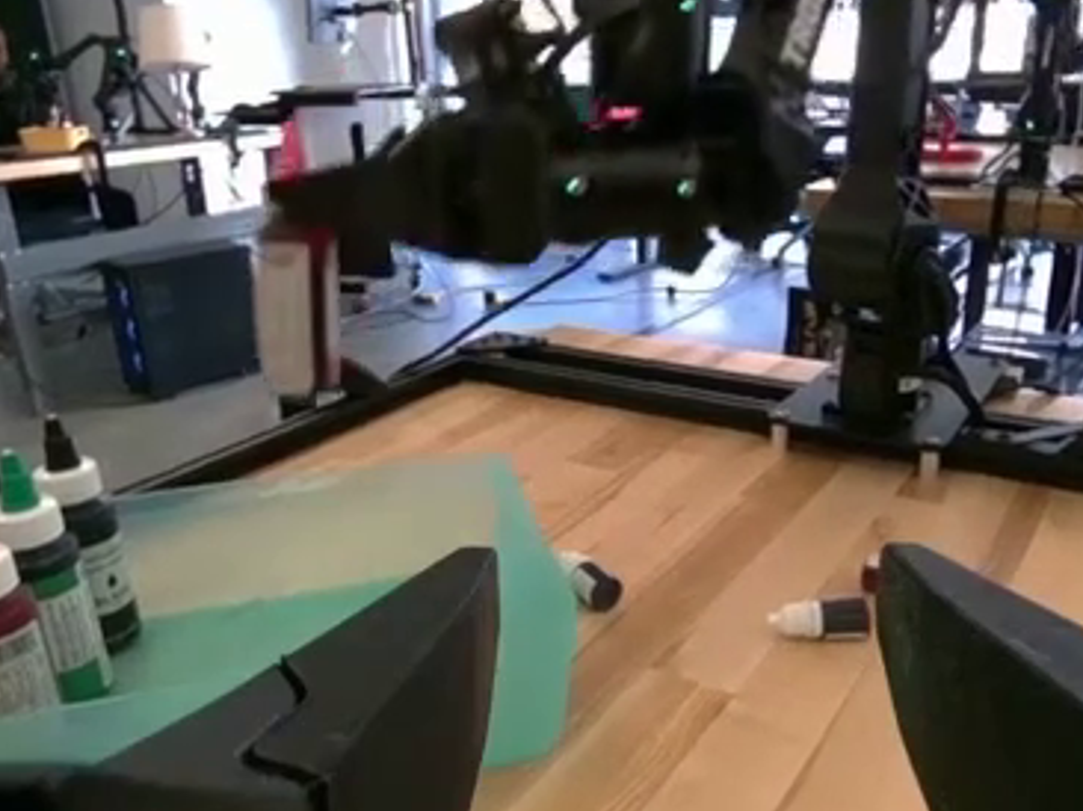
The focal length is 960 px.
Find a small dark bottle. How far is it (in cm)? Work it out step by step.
Position in the image: (72, 475)
Edges: (45, 425), (137, 636)
Apparent size = √((137 - 45)² + (636 - 425)²) = 230 px
Actual size ≈ 11.4 cm
Depth = focal length · actual size / apparent size = 960 · 11.4 / 230 = 47.6 cm
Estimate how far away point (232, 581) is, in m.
0.514
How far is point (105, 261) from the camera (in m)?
3.147
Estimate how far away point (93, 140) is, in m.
3.160
